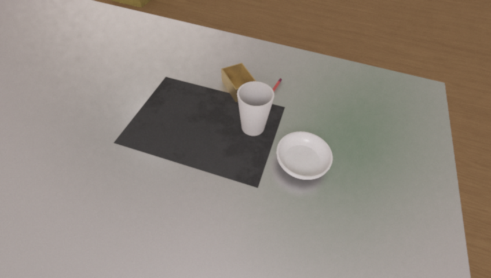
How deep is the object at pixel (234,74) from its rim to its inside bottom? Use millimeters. 36
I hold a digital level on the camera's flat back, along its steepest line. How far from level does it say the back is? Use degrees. 37
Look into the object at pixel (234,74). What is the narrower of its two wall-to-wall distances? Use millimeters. 50
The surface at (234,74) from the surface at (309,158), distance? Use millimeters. 288
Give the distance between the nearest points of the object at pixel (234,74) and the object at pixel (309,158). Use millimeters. 151
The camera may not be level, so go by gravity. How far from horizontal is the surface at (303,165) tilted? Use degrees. 0
